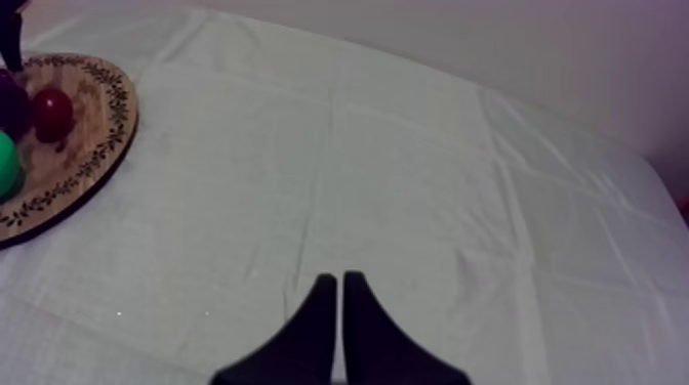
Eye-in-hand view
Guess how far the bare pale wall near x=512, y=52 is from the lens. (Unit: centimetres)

57.2 cm from the camera.

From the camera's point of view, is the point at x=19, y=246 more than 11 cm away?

Yes.

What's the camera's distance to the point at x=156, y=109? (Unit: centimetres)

Its depth is about 39.6 cm.

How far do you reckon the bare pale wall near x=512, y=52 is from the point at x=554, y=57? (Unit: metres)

It comes to 0.075 m.

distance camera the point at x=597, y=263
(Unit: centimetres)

39.3 cm from the camera.

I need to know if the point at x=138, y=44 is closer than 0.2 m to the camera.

No.

